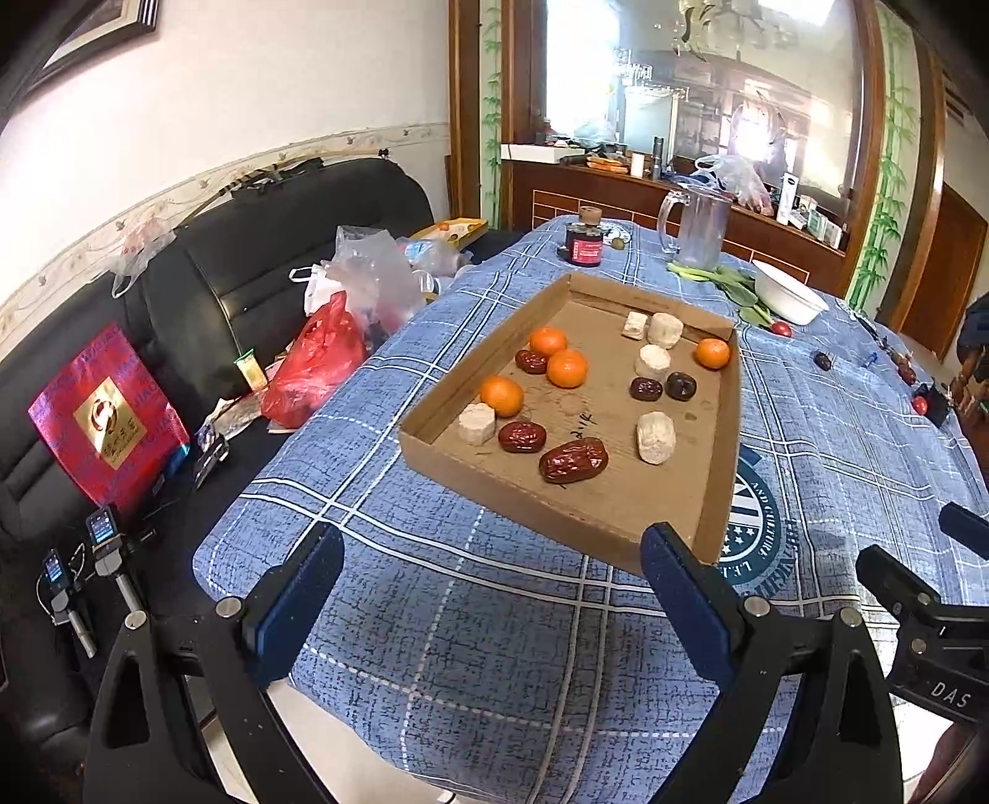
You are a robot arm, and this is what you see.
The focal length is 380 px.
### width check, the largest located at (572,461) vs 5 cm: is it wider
No

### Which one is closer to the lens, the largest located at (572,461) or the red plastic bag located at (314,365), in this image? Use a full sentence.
Between the largest located at (572,461) and the red plastic bag located at (314,365), the one more in the foreground is the largest.

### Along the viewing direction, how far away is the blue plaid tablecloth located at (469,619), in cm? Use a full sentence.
The depth of the blue plaid tablecloth located at (469,619) is 17 cm.

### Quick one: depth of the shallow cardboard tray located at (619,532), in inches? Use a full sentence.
The estimated depth of the shallow cardboard tray located at (619,532) from the camera is 7 in.

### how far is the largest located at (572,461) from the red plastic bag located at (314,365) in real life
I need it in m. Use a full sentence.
The red plastic bag located at (314,365) and the largest located at (572,461) sit about 0.58 m from each other.

